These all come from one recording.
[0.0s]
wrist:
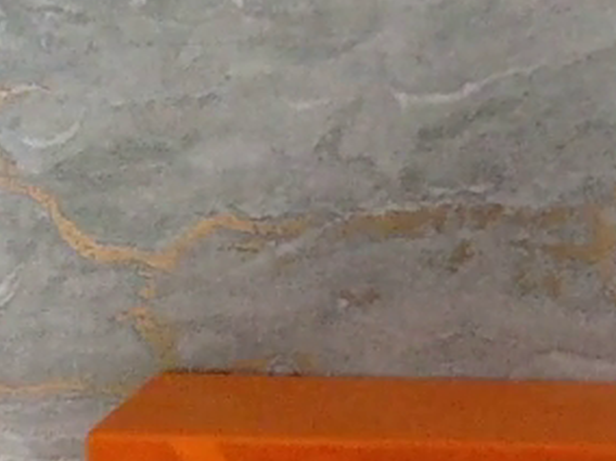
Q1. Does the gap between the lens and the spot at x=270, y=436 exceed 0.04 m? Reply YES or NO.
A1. YES

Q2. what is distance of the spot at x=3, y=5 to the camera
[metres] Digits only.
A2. 0.100

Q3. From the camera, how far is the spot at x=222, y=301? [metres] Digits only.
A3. 0.100

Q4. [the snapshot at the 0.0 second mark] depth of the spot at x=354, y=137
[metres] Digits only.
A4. 0.094

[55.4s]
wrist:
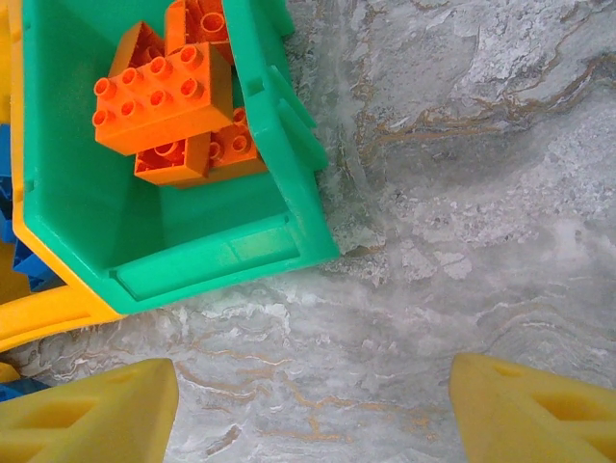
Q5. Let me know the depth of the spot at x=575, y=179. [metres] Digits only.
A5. 0.159

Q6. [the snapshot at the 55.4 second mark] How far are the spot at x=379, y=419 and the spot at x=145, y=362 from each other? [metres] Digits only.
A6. 0.124

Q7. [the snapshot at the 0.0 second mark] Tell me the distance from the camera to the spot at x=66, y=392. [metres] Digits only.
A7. 0.105

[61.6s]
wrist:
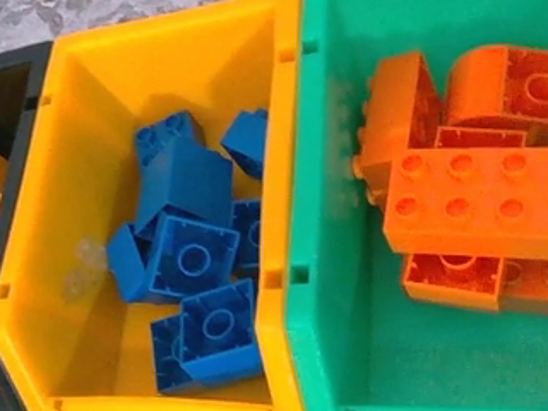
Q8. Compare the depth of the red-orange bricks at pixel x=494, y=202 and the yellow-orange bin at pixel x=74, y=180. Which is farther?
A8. yellow-orange bin

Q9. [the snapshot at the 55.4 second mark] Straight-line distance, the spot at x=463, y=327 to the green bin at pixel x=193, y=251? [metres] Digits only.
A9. 0.125

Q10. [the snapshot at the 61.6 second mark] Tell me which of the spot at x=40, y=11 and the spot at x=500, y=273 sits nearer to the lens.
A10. spot at x=500, y=273

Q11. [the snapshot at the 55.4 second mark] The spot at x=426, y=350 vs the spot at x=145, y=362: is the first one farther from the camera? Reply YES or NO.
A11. YES

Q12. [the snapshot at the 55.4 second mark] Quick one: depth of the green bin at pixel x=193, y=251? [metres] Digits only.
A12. 0.168

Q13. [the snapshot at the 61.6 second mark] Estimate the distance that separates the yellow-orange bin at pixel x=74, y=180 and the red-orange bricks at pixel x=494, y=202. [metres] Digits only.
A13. 0.178

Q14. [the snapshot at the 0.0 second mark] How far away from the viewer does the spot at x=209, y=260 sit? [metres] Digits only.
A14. 0.099

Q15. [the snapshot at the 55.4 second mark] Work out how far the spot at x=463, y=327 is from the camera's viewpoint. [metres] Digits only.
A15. 0.166

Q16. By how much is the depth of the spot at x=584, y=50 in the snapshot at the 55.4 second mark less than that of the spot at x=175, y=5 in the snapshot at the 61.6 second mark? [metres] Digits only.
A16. 0.238

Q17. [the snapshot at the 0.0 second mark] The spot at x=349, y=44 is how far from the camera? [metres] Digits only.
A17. 0.093

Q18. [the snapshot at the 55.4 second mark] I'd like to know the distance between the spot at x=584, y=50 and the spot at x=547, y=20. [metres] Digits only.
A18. 0.023

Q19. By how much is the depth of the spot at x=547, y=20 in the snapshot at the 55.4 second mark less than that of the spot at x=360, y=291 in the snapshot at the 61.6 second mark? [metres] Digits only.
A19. 0.089

